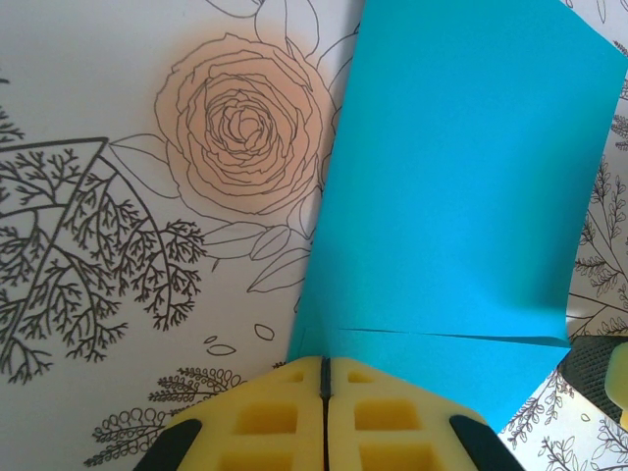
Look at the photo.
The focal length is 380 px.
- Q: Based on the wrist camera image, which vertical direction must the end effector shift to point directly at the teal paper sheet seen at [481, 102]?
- up
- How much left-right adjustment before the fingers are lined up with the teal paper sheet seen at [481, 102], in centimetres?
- right: 4.4 cm
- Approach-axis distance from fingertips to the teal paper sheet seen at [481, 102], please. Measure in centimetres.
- about 4.4 cm
